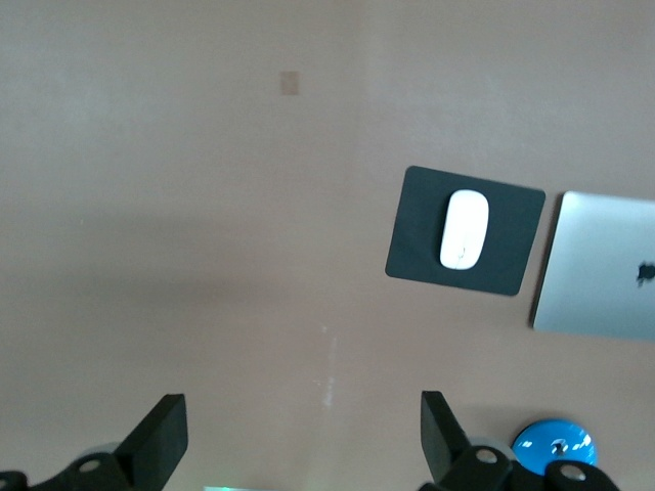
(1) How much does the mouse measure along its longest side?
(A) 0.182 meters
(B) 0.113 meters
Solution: (B) 0.113 meters
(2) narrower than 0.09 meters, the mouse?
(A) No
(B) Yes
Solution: (B) Yes
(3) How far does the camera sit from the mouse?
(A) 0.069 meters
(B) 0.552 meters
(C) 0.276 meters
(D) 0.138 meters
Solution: (B) 0.552 meters
